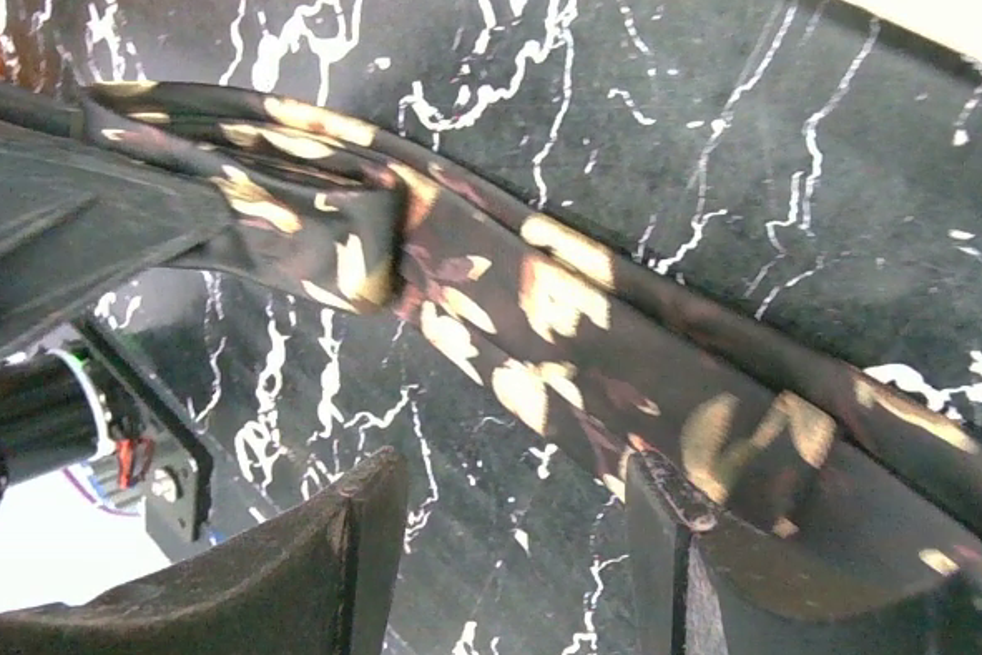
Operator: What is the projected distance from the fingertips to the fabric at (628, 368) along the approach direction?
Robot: ~3.6 cm.
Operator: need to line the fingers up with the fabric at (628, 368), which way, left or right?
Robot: Right.
